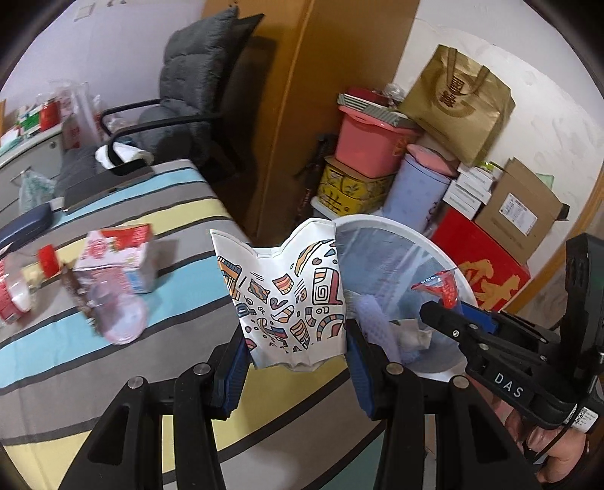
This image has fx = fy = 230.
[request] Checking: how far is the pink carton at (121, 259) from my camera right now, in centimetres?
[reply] 14.3
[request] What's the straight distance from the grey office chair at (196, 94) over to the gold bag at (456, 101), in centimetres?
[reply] 65.9
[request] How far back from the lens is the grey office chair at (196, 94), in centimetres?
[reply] 37.7
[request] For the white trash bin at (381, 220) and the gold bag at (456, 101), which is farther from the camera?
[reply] gold bag
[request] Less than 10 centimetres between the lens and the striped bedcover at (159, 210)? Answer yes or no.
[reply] No
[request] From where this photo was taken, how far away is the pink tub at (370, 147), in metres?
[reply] 0.641
